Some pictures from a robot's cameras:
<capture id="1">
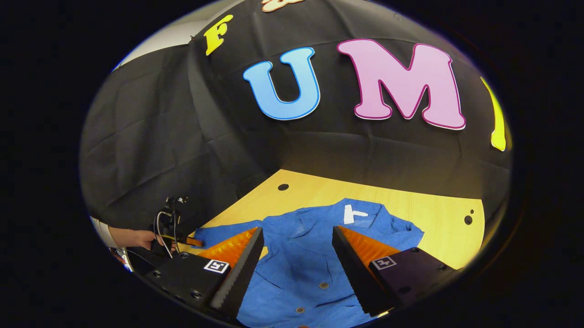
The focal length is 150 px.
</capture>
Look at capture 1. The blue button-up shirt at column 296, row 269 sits 29.5 centimetres from the camera.
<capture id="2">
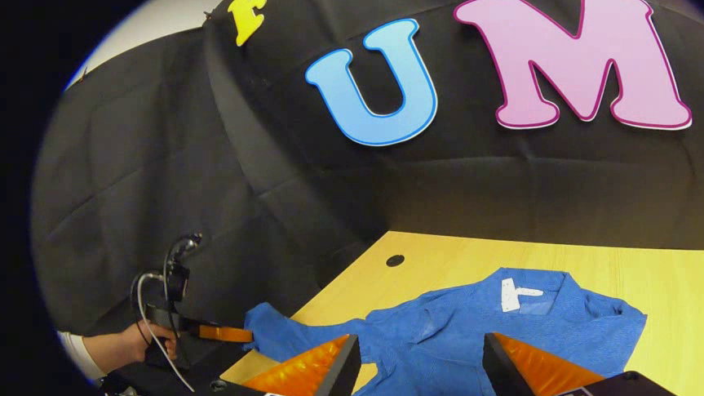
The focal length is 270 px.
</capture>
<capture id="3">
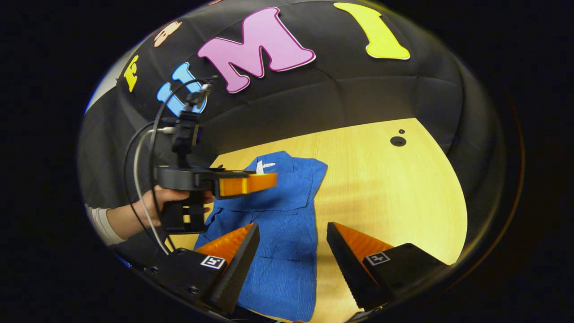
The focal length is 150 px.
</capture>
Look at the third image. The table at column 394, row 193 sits 26.4 centimetres from the camera.
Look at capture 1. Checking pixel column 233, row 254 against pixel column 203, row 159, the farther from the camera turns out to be pixel column 203, row 159.
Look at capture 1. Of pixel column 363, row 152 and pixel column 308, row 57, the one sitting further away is pixel column 363, row 152.
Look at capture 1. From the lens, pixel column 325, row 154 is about 58.7 centimetres away.
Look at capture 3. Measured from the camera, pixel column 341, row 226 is 12.3 centimetres away.
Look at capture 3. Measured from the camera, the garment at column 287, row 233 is 29.8 centimetres away.
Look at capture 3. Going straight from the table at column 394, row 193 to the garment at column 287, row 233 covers 27.4 centimetres.
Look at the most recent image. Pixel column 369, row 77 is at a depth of 31.6 centimetres.
